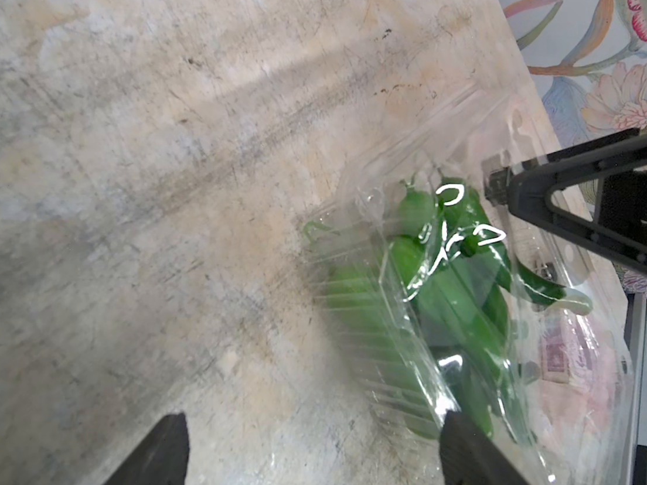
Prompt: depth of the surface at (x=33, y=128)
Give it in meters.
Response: About 0.118 meters.

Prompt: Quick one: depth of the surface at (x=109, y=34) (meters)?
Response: About 0.137 meters.

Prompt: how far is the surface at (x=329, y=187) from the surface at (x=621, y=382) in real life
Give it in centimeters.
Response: About 41.1 centimeters.

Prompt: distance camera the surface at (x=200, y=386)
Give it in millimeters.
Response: About 140 millimeters.

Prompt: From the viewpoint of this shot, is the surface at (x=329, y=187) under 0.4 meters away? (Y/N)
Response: Y.

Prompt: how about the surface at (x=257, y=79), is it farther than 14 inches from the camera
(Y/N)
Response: N.

